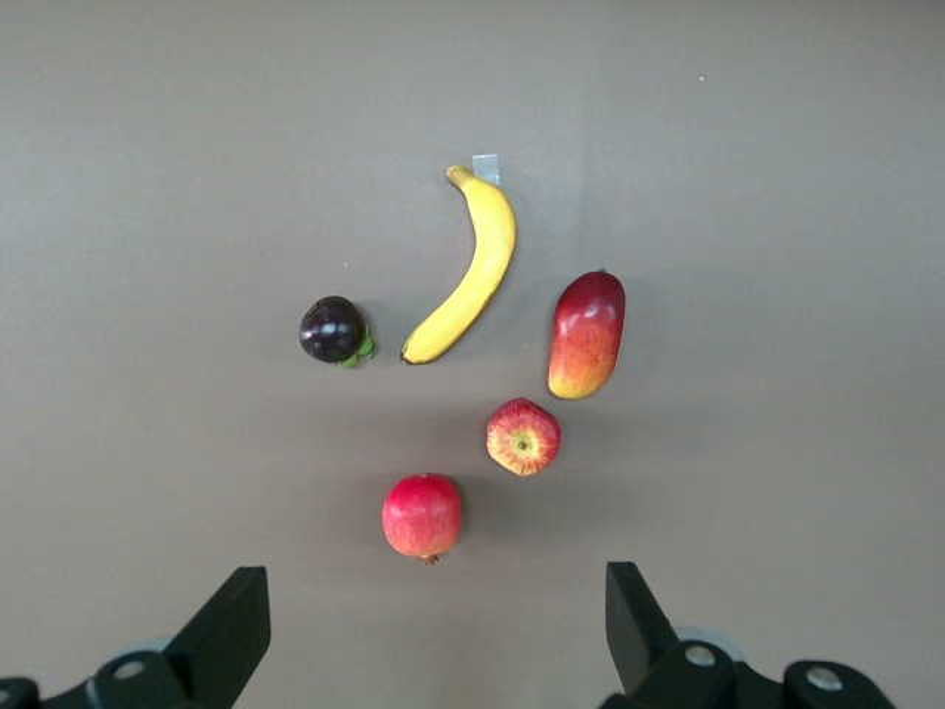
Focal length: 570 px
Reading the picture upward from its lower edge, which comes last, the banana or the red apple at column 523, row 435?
the banana
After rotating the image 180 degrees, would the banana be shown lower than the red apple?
yes
